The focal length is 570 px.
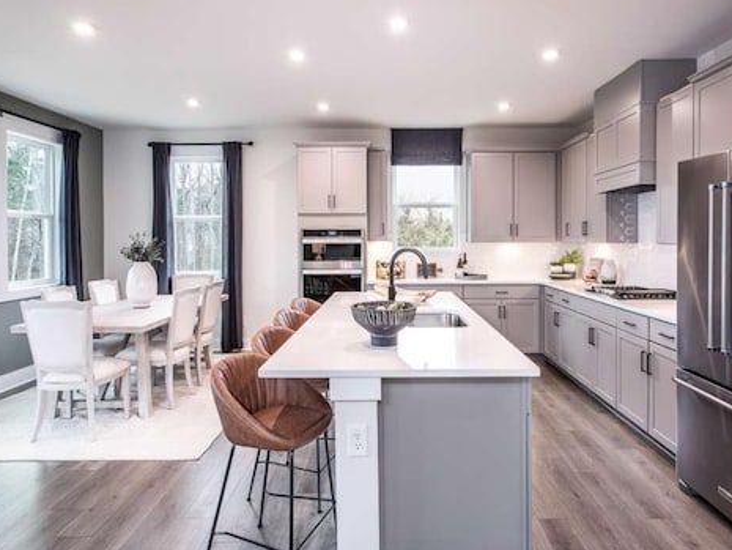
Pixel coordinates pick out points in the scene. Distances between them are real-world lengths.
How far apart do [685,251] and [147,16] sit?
3.37 m

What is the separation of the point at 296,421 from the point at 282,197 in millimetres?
4827

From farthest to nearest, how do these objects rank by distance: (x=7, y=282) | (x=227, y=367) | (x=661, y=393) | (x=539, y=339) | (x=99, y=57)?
(x=539, y=339)
(x=7, y=282)
(x=99, y=57)
(x=661, y=393)
(x=227, y=367)

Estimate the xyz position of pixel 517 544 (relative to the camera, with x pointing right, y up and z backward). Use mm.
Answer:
(565, -1006, -2099)

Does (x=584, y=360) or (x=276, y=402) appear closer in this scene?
(x=276, y=402)

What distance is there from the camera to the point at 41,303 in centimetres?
374

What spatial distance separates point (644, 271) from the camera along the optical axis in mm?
5038

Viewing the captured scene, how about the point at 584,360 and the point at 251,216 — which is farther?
the point at 251,216

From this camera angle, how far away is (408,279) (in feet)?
22.4

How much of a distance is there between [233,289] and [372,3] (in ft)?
13.4

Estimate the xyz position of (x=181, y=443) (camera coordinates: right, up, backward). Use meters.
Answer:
(-1.23, -1.12, -3.76)

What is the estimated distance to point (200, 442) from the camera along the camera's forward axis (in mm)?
3786

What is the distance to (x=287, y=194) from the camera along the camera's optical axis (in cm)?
684

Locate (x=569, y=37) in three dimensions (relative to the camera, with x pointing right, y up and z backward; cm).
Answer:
(138, 161, -387)

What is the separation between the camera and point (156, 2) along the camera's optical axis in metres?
3.32

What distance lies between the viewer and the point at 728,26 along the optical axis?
146 inches

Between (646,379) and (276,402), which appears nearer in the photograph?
(276,402)

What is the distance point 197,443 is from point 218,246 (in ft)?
11.6

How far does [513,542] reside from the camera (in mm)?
2101

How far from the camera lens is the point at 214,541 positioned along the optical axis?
2.53 m

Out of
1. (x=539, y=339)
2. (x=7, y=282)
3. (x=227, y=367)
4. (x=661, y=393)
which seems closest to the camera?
(x=227, y=367)

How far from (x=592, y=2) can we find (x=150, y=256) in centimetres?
422

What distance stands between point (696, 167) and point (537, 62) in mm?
1946
